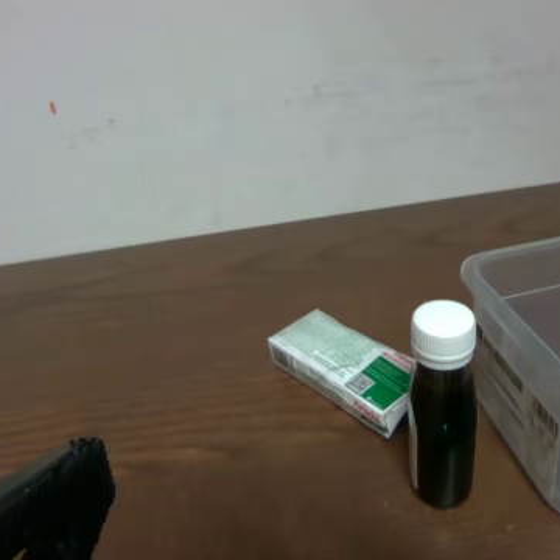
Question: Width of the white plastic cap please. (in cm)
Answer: 2.8

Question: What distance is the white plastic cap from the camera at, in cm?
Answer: 22.8

